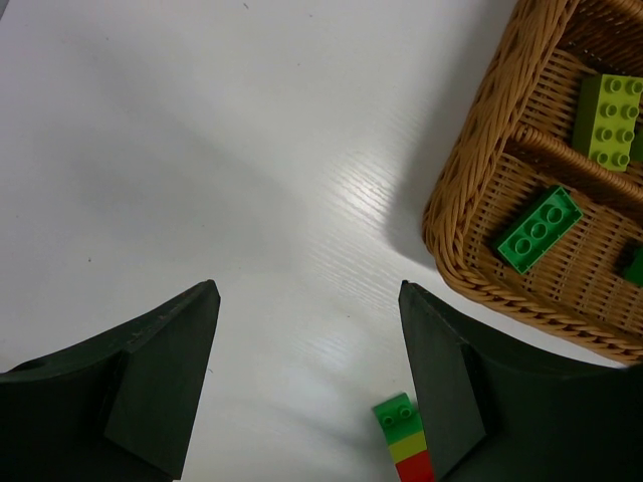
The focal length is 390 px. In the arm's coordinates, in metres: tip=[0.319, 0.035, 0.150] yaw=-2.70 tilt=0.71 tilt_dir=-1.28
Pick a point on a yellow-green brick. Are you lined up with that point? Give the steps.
Yellow-green brick: at (414, 444)
Going straight down, the gripper lands at: (289, 233)
Error right in the picture: about 0.091 m
Error up in the picture: about -0.164 m
Picture right, in the arm's axes = (cos(yaw), sin(yaw)) = (cos(-2.70), sin(-2.70)) = (-0.904, -0.427)
Picture up, in the arm's axes = (-sin(yaw), cos(yaw)) = (0.427, -0.904)
Move = error right * picture right + error up * picture up = 0.091 * (-0.904, -0.427) + (-0.164) * (0.427, -0.904) = (-0.152, 0.109) m
Goal = tip + move = (0.319, 0.035) + (-0.152, 0.109) = (0.167, 0.144) m
Distance to move = sqrt((-0.152)^2 + 0.109^2) = 0.187 m
Lined up (within 0.02 m)? 0.187 >= 0.02, so no
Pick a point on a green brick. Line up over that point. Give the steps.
Green brick: at (555, 213)
Going straight down, the gripper lands at: (289, 233)
Error right in the picture: about 0.197 m
Error up in the picture: about 0.012 m
Picture right, in the arm's axes = (cos(yaw), sin(yaw)) = (cos(-2.70), sin(-2.70)) = (-0.904, -0.427)
Picture up, in the arm's axes = (-sin(yaw), cos(yaw)) = (0.427, -0.904)
Move = error right * picture right + error up * picture up = 0.197 * (-0.904, -0.427) + 0.012 * (0.427, -0.904) = (-0.173, -0.095) m
Goal = tip + move = (0.319, 0.035) + (-0.173, -0.095) = (0.146, -0.060) m
Distance to move = sqrt((-0.173)^2 + (-0.095)^2) = 0.197 m
Lined up before moving (within 0.02 m)? 0.197 >= 0.02, so no
